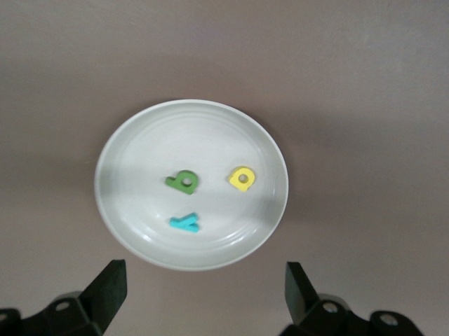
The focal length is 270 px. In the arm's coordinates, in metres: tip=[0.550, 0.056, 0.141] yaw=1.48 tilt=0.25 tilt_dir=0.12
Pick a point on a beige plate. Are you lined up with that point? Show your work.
Beige plate: pixel (190, 133)
Spot straight below the gripper: (208, 176)
Offset right in the picture ≈ -0.016 m
Offset up in the picture ≈ 0.050 m
Picture right, in the arm's axes = (cos(yaw), sin(yaw)) = (cos(1.48), sin(1.48)) = (0.091, 0.996)
Picture up, in the arm's axes = (-sin(yaw), cos(yaw)) = (-0.996, 0.091)
Move = offset right · picture right + offset up · picture up = -0.016 · (0.091, 0.996) + 0.050 · (-0.996, 0.091) = (-0.051, -0.011) m
New position = tip + move = (0.550, 0.056) + (-0.051, -0.011) = (0.499, 0.045) m
Length of the move = √((-0.051)² + (-0.011)²) = 0.052 m
Lined up (within 0.02 m)? 0.052 ≥ 0.02, so no
